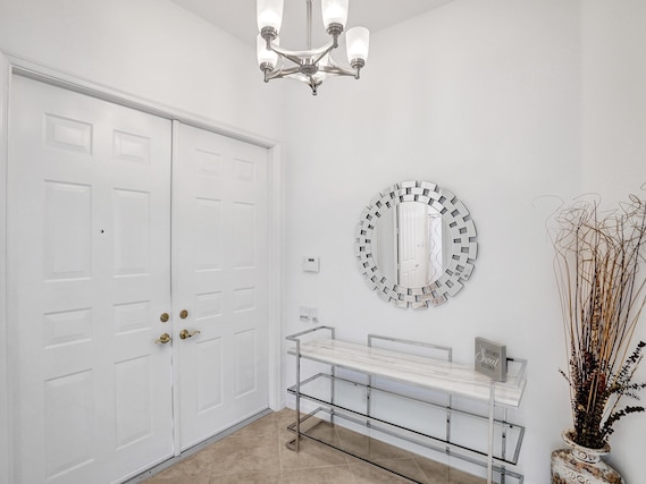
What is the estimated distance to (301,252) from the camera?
284 cm

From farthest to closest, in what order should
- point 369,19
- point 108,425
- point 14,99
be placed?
1. point 369,19
2. point 108,425
3. point 14,99

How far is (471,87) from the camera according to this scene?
6.94 ft

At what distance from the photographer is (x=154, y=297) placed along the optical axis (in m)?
2.13

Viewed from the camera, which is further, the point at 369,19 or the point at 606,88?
the point at 369,19

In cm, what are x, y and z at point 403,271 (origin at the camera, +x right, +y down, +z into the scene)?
(53, 20, 235)

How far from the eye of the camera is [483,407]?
206 cm

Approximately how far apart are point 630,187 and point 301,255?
6.61 ft

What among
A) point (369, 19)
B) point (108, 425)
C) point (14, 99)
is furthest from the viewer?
point (369, 19)

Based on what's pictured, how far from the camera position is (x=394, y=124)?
7.83ft

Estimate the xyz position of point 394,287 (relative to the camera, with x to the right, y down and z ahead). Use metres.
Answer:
(0.48, 0.31, 2.38)

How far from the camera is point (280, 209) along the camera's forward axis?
286 centimetres

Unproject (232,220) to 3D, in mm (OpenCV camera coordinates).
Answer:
(-670, -159, 2574)

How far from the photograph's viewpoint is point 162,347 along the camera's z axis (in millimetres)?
2175

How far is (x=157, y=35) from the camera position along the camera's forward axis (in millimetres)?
2081

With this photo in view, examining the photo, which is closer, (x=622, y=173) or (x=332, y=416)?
(x=622, y=173)

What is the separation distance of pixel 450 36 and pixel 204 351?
8.51 ft

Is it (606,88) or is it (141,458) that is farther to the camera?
(141,458)

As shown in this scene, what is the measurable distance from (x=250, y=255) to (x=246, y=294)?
298 millimetres

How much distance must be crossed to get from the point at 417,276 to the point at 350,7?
5.81 ft

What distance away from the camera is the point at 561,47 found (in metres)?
1.84

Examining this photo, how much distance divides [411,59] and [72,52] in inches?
76.9

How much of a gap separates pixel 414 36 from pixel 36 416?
3.03 meters
